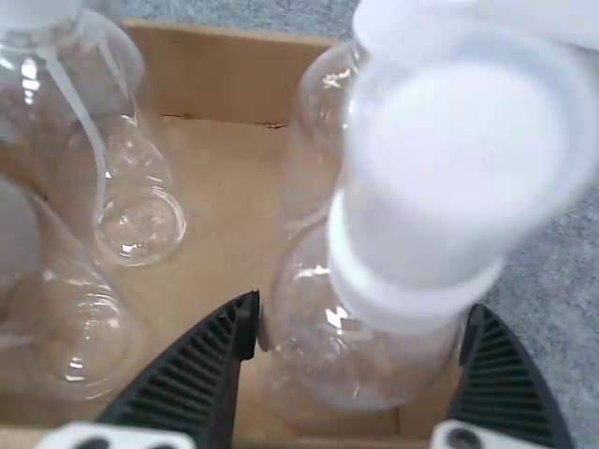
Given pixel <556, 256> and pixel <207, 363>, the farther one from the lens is pixel <556, 256>.
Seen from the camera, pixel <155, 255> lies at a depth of 17.0 centimeters.
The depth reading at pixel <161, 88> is 19.2 centimeters.
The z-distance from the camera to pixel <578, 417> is 16.9 centimeters.
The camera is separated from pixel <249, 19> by 24.4 centimeters.
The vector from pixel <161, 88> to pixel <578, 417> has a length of 22.5 centimeters.
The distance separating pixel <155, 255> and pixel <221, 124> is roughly 7.2 centimeters.
